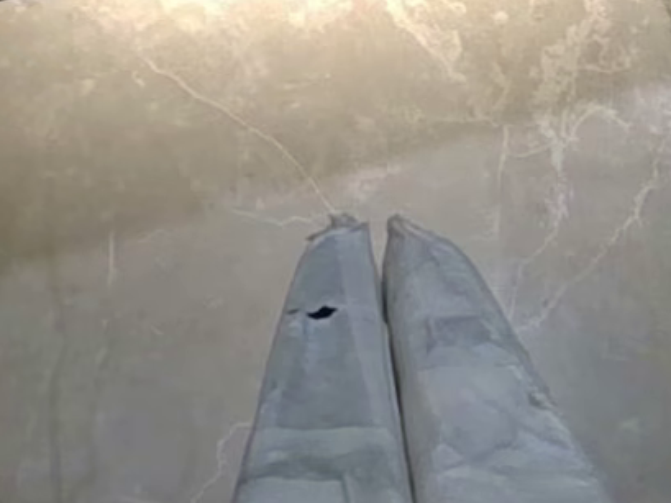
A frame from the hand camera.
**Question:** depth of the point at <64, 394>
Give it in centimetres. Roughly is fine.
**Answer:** 71 cm

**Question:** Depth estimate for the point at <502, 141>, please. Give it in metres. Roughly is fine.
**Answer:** 0.78 m

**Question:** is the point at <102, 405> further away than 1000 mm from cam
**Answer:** no

